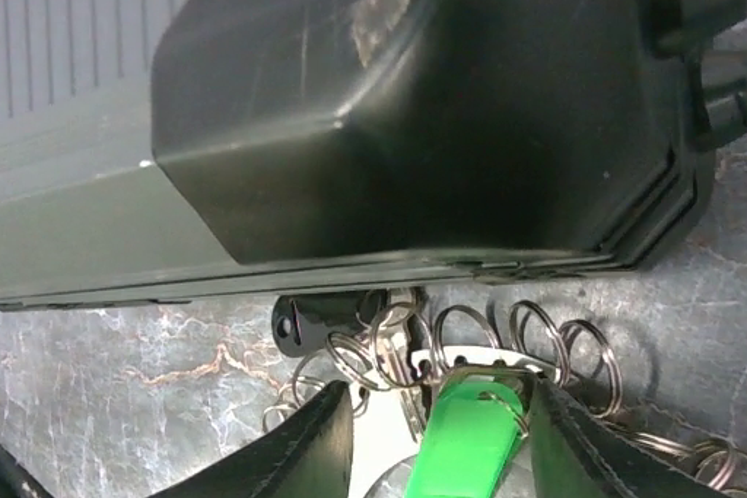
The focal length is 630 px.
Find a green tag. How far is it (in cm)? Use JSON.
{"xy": [470, 443], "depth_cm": 14.7}
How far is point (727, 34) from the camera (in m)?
0.132
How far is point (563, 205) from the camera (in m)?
0.069
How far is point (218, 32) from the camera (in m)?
0.065
